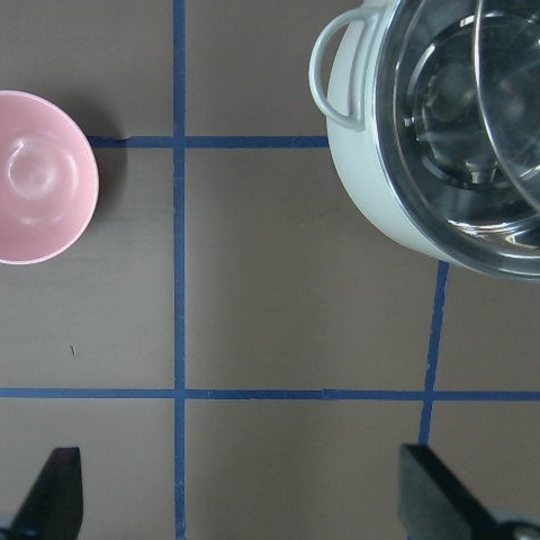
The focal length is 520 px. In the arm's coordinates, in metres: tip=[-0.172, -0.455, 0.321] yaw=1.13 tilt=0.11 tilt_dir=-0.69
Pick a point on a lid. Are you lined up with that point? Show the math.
Lid: pixel (514, 28)
Spot straight below the gripper: (219, 259)
Error right in the picture ≈ 0.218 m
Error up in the picture ≈ 0.182 m
Picture right, in the arm's axes = (cos(yaw), sin(yaw)) = (cos(1.13), sin(1.13)) = (0.427, 0.904)
Picture up, in the arm's axes = (-sin(yaw), cos(yaw)) = (-0.904, 0.427)
Move = error right × picture right + error up × picture up = 0.218 × (0.427, 0.904) + 0.182 × (-0.904, 0.427) = (-0.071, 0.275) m
New position = tip + move = (-0.172, -0.455) + (-0.071, 0.275) = (-0.243, -0.180) m
Length of the move = √((-0.071)² + 0.275²) = 0.284 m
Lined up (within 0.02 m)? 0.284 ≥ 0.02, so no
